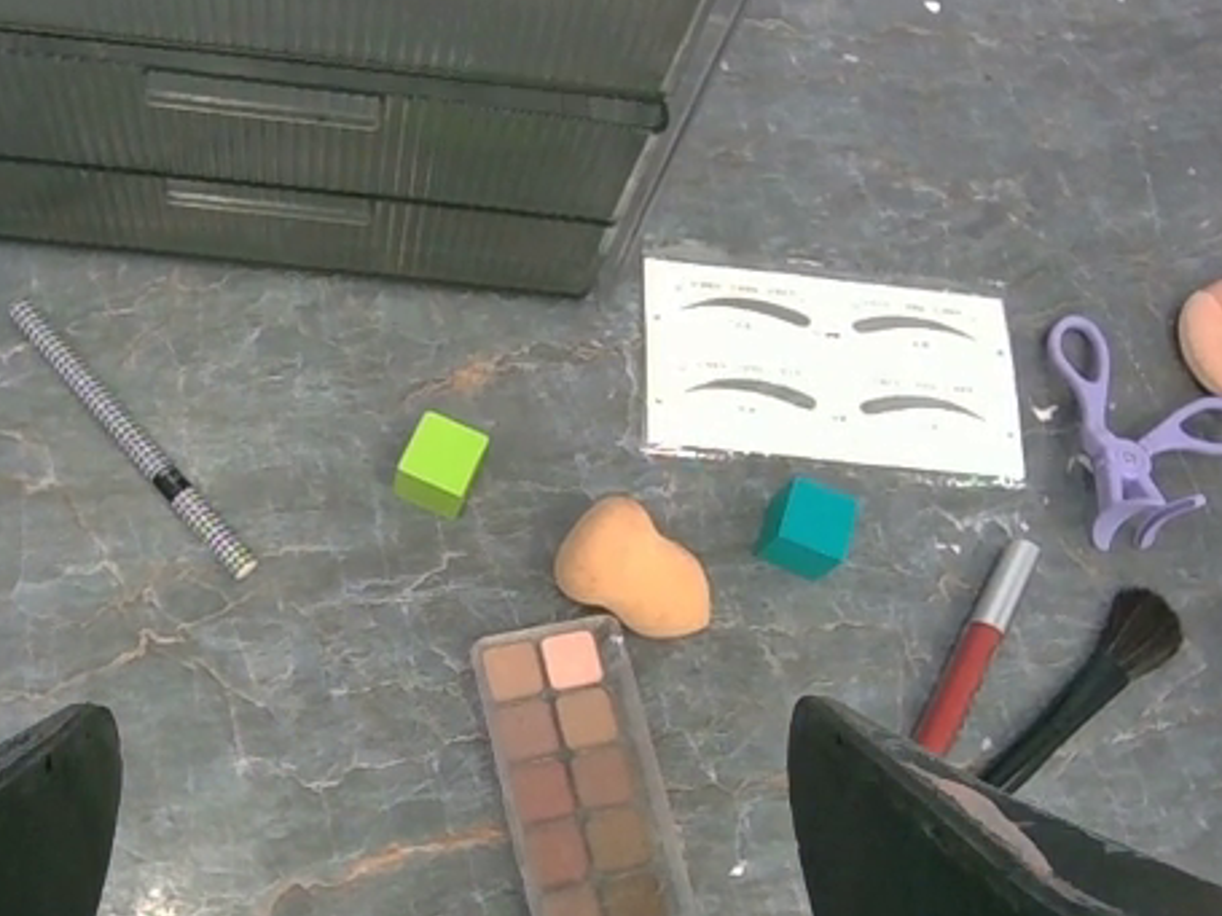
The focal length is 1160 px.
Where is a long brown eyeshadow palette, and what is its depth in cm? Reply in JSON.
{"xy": [592, 823], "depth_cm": 38.0}
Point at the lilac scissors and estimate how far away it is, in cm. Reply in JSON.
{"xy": [1129, 500], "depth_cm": 42.2}
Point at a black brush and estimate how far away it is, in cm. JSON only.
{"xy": [1137, 640], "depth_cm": 42.6}
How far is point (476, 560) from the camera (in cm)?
41.1
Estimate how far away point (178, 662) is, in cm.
38.7
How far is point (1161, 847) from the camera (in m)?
0.411
